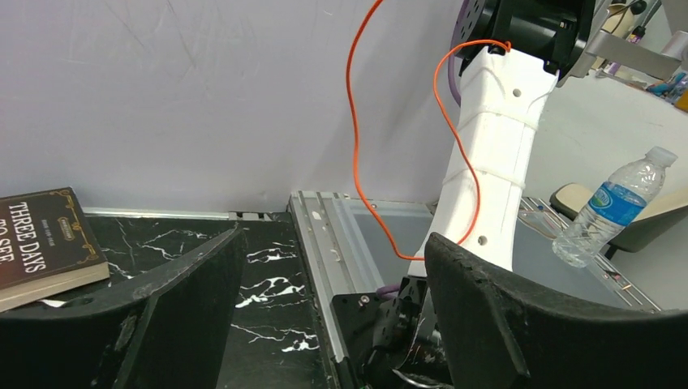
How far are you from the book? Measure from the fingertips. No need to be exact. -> 12 inches.
